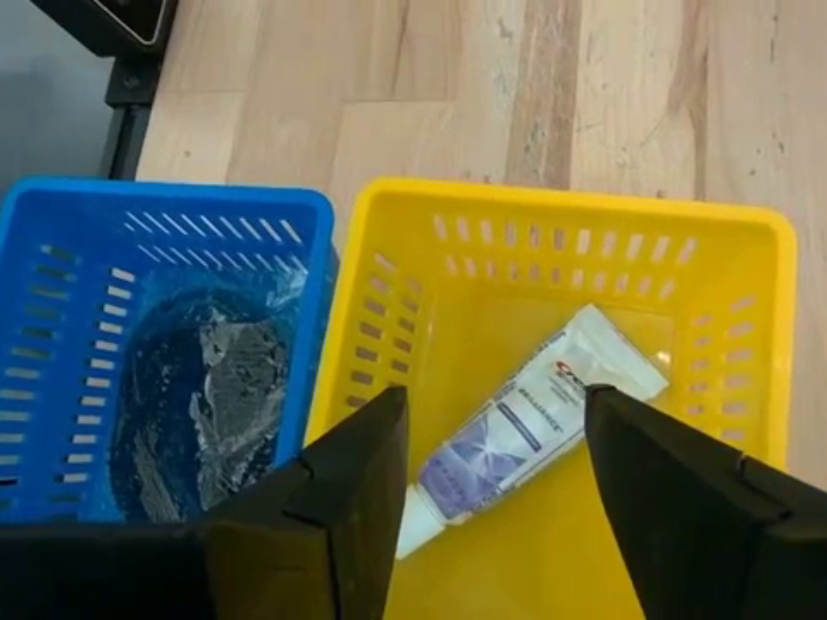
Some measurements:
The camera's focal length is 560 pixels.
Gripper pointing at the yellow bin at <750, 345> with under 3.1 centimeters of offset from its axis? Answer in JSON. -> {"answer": false}
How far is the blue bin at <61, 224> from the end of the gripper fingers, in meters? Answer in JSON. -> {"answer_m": 0.166}
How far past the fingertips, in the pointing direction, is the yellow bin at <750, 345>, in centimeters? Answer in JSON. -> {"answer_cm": 3.1}
